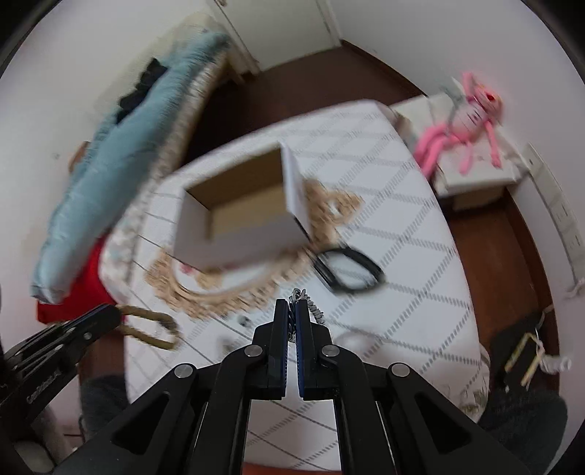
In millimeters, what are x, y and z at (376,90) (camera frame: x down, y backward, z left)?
(-933, -1024, -503)

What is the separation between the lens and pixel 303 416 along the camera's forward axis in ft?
0.640

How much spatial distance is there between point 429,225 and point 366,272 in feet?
0.316

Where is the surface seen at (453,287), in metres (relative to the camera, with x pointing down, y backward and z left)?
(0.042, -0.192, -0.174)

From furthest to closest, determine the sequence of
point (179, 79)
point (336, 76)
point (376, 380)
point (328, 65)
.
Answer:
point (328, 65)
point (336, 76)
point (179, 79)
point (376, 380)

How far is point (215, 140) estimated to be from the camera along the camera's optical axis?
134.1 cm

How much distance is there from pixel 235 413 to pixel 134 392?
43.5cm

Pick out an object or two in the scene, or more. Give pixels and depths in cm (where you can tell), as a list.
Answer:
- black watch [347,270]: 24.6 cm
- white patterned tablecloth [421,238]: 22.7 cm
- thick silver chain [313,311]

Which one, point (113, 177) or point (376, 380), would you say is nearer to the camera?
point (376, 380)

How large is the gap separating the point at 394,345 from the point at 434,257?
0.347 feet

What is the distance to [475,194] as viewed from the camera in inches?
19.05

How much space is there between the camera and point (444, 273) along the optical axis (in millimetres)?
202

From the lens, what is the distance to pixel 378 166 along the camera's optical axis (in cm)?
28.5

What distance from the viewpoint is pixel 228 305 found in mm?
285

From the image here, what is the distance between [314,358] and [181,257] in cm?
25.6

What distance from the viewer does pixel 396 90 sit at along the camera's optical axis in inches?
38.28

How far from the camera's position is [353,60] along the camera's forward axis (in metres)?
1.270

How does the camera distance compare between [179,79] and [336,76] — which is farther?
[336,76]
